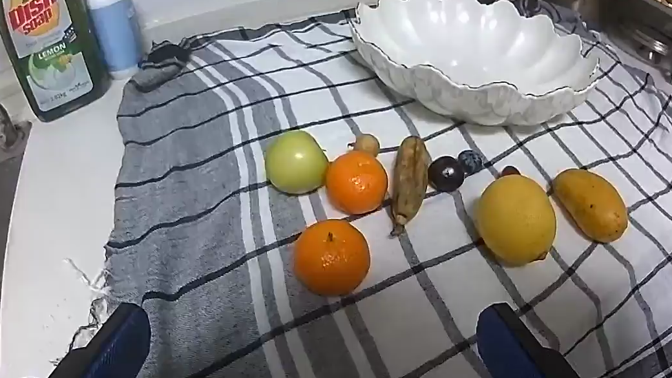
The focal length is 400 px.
the green apple depth value - 0.286 metres
the green apple width (real) - 0.045 metres
d(the white scalloped bowl at (x=481, y=64), the green apple at (x=294, y=160)) - 0.311 metres
